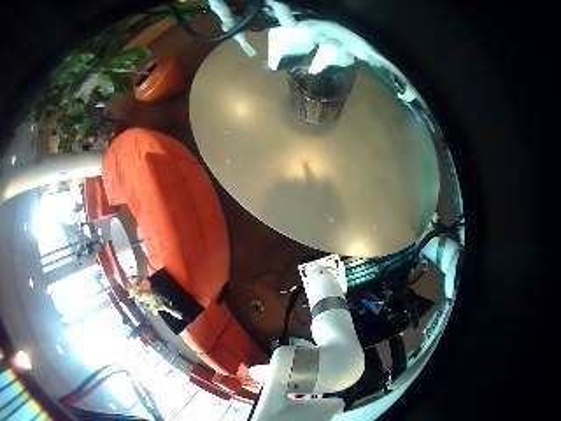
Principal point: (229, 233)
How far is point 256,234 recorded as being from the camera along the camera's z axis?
3.423 feet

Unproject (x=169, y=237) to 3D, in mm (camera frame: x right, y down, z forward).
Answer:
(-327, 23, 687)

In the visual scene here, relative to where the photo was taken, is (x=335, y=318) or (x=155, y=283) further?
(x=155, y=283)

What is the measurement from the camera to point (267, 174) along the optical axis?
276 millimetres

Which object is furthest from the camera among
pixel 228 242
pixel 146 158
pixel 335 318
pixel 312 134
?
pixel 228 242

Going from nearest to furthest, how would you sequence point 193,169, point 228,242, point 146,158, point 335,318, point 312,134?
point 335,318 < point 312,134 < point 146,158 < point 193,169 < point 228,242

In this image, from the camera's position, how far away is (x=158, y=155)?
2.267ft

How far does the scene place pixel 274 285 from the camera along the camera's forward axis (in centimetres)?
109.0

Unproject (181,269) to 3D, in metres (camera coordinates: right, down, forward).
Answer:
(-0.270, 0.207, 0.716)

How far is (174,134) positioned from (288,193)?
153.4 centimetres

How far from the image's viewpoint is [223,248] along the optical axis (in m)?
1.01

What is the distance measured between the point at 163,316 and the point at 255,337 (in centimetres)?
125.8

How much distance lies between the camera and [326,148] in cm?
20.2

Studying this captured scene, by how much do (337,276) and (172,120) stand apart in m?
1.92

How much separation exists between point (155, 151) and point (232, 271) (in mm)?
1172

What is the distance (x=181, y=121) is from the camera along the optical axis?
3.582ft

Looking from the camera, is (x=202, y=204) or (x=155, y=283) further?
(x=202, y=204)

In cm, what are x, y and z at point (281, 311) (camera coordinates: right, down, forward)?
(52.7, 77.8, 113.2)

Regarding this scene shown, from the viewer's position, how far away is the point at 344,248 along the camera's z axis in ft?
0.77

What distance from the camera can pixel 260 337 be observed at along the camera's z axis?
1.37m

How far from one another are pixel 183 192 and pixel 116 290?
158.80 inches

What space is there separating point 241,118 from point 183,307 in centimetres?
84.8

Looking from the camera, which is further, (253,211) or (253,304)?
(253,304)
